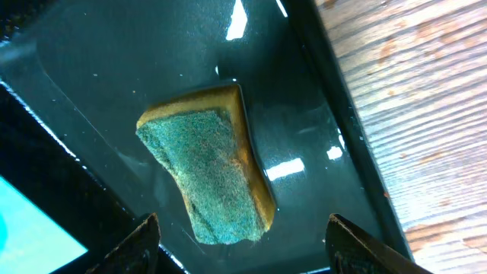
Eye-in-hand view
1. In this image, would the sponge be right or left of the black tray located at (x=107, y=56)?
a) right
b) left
a) right
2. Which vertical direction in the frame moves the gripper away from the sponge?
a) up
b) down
b) down
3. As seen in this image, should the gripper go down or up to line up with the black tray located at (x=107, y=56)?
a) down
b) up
b) up
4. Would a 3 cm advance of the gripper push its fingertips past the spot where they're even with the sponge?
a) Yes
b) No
b) No
